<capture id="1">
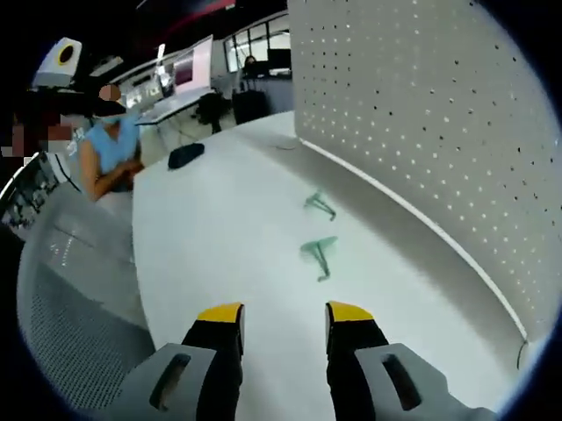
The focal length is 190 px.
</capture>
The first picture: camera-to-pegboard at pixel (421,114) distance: 15.4 centimetres
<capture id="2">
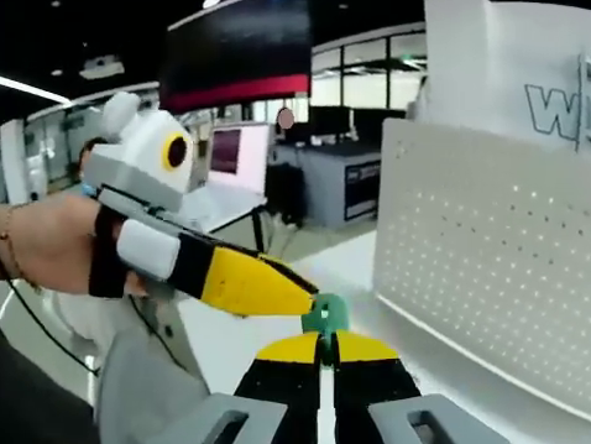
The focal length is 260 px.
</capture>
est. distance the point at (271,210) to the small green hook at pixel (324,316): 286.5 centimetres
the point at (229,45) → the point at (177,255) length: 72.1 centimetres
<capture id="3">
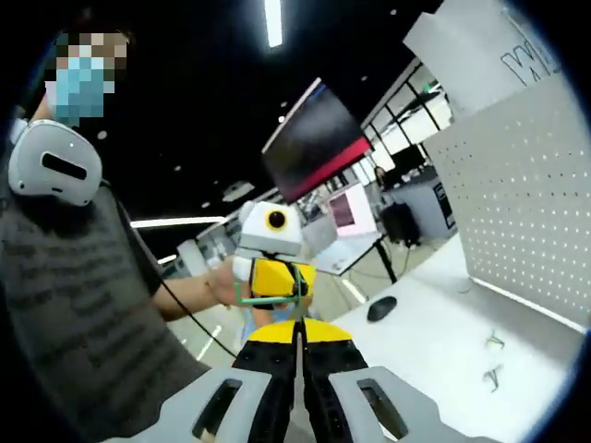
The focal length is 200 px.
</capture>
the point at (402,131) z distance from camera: 368.6 centimetres
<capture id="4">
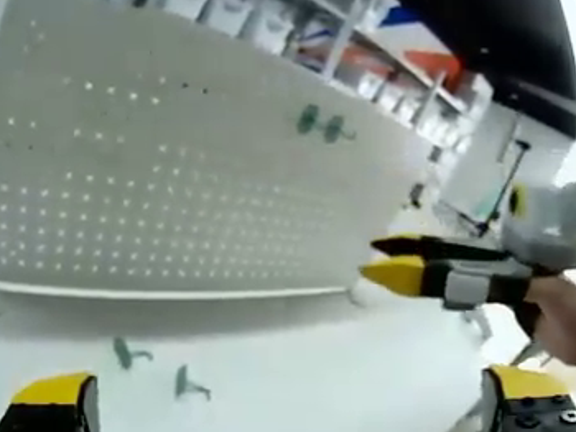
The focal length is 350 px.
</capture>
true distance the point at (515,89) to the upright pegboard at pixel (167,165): 538.5 centimetres
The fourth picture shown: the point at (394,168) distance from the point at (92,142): 49.9 centimetres
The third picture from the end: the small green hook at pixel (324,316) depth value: 12.8 centimetres
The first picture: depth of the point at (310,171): 31.4 centimetres
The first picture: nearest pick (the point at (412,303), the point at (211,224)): The point at (412,303)
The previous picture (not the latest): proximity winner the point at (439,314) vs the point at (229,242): The point at (439,314)
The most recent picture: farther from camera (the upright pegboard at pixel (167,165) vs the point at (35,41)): The upright pegboard at pixel (167,165)
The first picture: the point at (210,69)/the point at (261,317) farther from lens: The point at (210,69)
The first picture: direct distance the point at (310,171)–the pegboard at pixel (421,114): 20.7 centimetres
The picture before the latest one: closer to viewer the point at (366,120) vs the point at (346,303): The point at (346,303)
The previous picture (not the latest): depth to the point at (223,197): 491.6 centimetres
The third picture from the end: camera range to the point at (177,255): 11.9 centimetres
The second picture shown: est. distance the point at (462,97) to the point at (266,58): 235.7 centimetres
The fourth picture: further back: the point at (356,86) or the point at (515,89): The point at (515,89)
